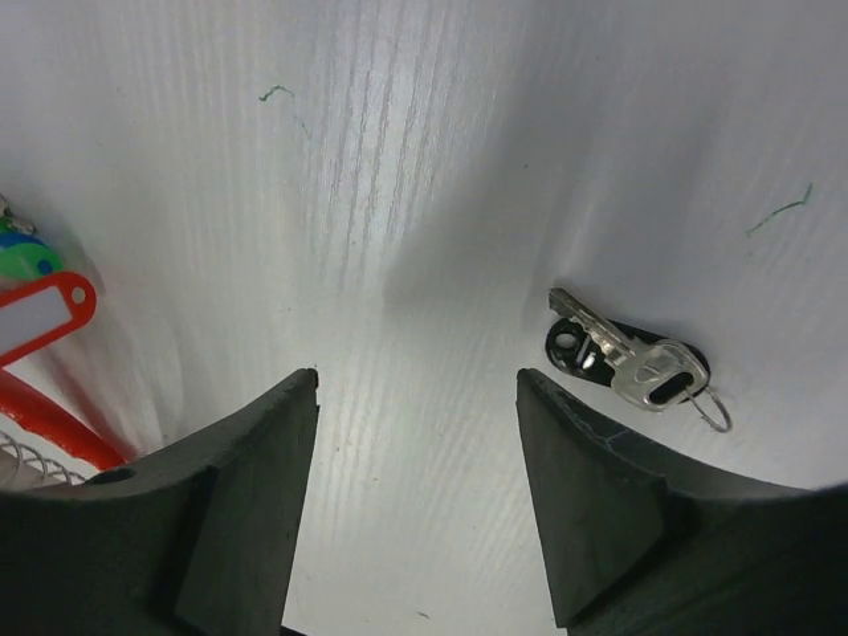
Right now, the small key at (x=660, y=374) is 73 mm from the gripper tips.
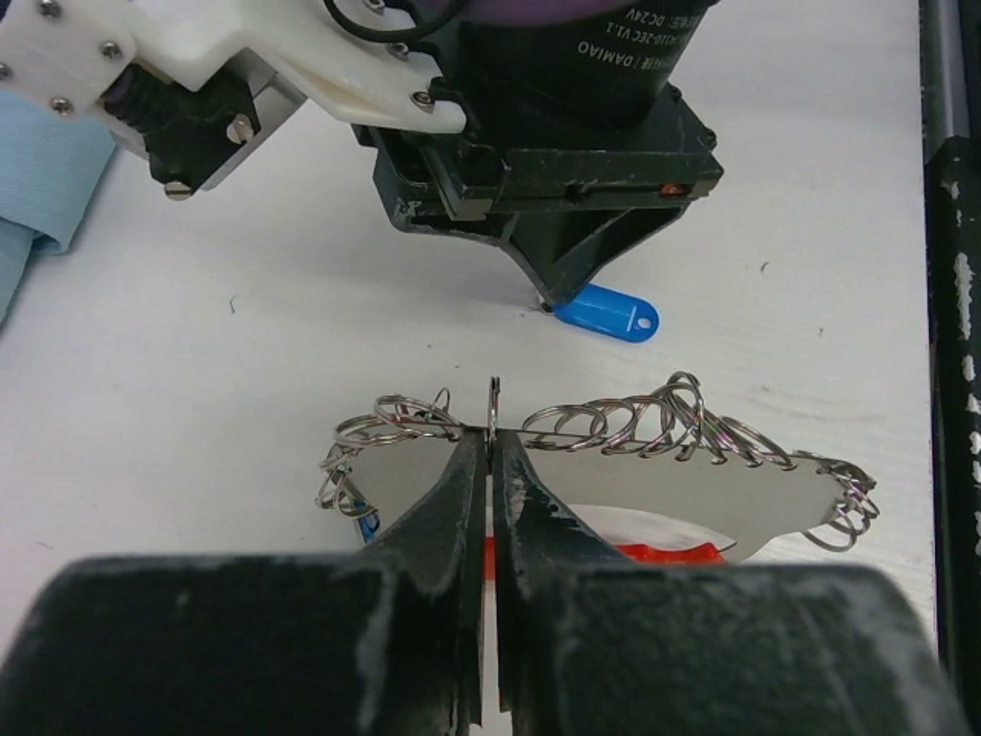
Right now, the blue tag at (x=601, y=310) is 124 mm from the gripper tips.
